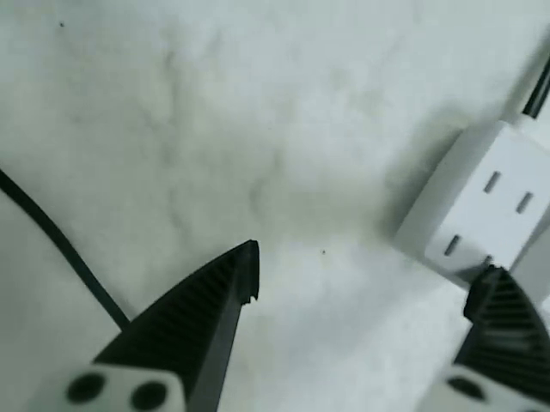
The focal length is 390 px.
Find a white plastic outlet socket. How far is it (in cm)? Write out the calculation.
Location: (482, 203)
Endpoints: (440, 272), (524, 135)
Size in the image = sqrt((524 - 440)**2 + (272 - 135)**2) = 161 px
True size ~ 4.8 cm
Depth = focal length * true size / size in the image = 390 * 4.8 / 161 = 11.6 cm
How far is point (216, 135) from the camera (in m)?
0.14
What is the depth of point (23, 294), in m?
0.15
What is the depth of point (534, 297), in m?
0.12
